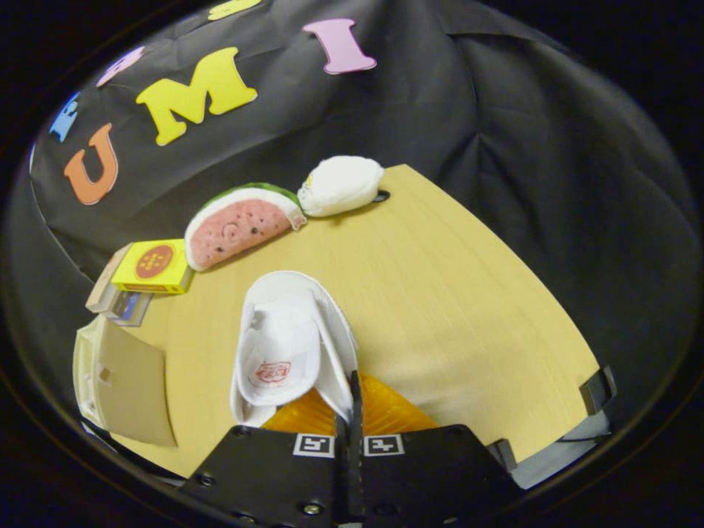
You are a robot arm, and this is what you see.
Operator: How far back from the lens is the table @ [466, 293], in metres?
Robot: Approx. 0.322 metres.
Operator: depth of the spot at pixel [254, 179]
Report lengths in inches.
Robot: Approx. 26.0 inches.
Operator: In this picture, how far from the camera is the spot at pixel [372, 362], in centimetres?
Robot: Approx. 27.7 centimetres.
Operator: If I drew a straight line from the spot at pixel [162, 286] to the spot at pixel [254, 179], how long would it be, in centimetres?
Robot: Approx. 46.0 centimetres.
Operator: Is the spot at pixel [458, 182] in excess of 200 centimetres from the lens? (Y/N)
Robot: N.
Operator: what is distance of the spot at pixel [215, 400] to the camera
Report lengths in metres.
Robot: Approx. 0.256 metres.
